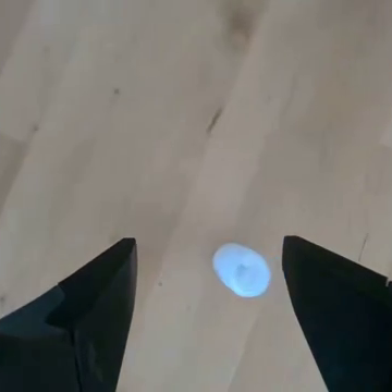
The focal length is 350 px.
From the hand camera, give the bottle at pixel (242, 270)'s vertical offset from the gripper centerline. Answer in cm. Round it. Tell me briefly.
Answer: Target offset 8 centimetres down.
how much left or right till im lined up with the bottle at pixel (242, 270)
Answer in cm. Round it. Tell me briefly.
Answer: It comes to 3 centimetres right.
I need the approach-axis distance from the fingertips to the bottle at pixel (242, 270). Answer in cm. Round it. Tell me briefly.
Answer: 11 centimetres more.
